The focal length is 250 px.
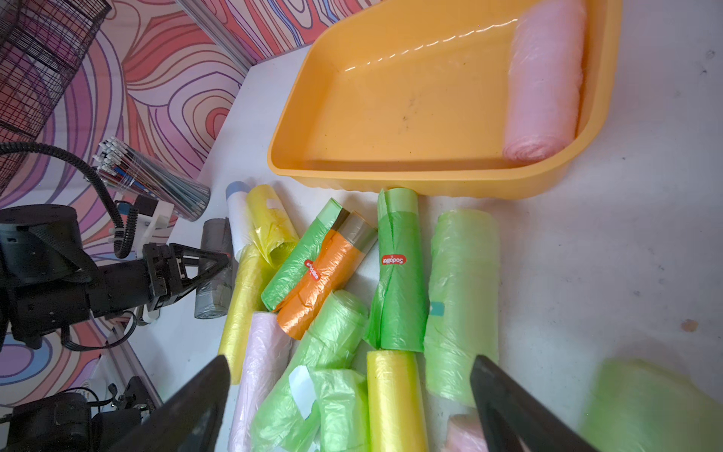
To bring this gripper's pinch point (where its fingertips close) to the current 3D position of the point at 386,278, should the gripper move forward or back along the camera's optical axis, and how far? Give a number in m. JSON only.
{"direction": "forward", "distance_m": 0.143}

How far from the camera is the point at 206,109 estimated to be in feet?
2.27

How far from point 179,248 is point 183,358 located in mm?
198

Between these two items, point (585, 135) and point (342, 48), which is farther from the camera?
point (342, 48)

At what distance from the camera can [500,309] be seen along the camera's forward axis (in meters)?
0.22

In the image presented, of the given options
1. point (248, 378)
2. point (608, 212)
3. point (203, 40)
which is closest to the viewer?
point (608, 212)

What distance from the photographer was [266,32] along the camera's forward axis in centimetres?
63.9

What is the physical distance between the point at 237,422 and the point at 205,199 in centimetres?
44.0

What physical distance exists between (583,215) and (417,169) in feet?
0.52

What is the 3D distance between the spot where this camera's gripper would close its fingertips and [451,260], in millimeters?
141

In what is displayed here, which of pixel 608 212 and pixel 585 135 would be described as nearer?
pixel 585 135

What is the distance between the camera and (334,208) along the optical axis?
1.024 feet

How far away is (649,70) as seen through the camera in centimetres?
21.9

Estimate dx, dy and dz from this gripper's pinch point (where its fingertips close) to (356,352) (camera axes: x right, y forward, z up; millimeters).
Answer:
(7, 173, -74)

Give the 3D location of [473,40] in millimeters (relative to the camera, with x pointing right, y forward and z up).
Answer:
(159, 323, 220)

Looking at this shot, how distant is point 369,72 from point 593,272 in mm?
378

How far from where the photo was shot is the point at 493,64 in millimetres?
300

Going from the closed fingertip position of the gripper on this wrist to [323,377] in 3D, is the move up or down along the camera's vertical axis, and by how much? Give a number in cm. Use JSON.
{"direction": "down", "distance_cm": 7.9}

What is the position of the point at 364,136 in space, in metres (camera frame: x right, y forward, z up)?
(0.023, 0.375, 0.123)

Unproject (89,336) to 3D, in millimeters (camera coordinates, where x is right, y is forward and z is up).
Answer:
(-588, 574, -235)

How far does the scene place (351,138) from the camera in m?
0.39

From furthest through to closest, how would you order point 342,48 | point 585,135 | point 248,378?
point 342,48 > point 248,378 > point 585,135

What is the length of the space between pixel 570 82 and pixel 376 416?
0.992ft

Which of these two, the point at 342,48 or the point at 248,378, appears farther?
the point at 342,48

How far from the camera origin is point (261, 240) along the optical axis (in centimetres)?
34.8

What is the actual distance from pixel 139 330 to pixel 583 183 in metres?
0.76

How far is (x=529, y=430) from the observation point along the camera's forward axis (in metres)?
0.07
